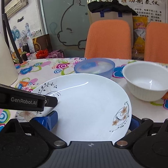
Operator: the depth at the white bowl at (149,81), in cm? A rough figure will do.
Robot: 23 cm
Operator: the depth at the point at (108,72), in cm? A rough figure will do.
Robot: 23 cm
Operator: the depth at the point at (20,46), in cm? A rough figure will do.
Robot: 194 cm
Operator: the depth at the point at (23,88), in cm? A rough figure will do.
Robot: 31 cm
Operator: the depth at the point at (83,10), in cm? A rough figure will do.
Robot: 114 cm
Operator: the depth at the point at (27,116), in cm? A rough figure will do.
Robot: 14 cm
